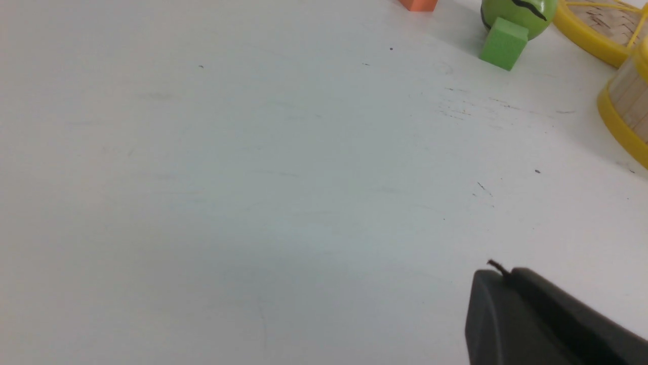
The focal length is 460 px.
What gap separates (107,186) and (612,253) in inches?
12.69

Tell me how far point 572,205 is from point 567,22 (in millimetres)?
347

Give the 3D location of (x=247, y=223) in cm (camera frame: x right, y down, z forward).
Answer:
(-4.4, 2.0, 25.4)

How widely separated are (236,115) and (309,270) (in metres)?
0.132

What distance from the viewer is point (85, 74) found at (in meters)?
0.310

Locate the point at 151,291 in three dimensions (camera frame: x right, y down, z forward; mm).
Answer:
(-82, 48, 213)

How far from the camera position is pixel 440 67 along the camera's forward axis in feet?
1.455

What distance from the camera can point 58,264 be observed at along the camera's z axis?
21.1 centimetres

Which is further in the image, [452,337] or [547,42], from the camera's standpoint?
[547,42]

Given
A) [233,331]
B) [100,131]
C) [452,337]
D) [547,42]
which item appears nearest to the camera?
[233,331]

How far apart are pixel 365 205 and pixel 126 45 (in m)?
0.218

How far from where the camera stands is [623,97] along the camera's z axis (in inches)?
16.73

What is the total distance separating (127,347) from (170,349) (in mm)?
18

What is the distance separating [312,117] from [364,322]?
0.163 m

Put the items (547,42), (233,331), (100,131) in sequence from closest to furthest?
(233,331)
(100,131)
(547,42)

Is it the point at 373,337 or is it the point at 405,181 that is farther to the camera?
the point at 405,181

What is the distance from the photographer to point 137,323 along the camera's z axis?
201 mm

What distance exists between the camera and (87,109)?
287mm

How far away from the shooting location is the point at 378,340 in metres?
0.223

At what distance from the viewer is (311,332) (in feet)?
0.715

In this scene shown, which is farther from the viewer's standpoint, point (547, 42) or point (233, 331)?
point (547, 42)

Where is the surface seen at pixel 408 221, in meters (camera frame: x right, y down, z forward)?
(0.051, 0.021, 0.286)

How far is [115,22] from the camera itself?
361 mm
